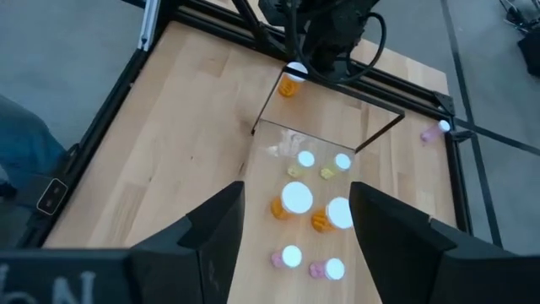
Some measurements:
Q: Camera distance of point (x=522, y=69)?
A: Approximately 2.74 m
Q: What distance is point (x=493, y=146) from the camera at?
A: Approximately 2.08 m
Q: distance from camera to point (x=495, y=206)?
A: Approximately 1.81 m
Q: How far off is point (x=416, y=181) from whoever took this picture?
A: Approximately 0.60 m
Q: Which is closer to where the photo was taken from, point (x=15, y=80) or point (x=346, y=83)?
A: Point (x=346, y=83)
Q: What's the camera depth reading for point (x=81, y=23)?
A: Approximately 1.46 m
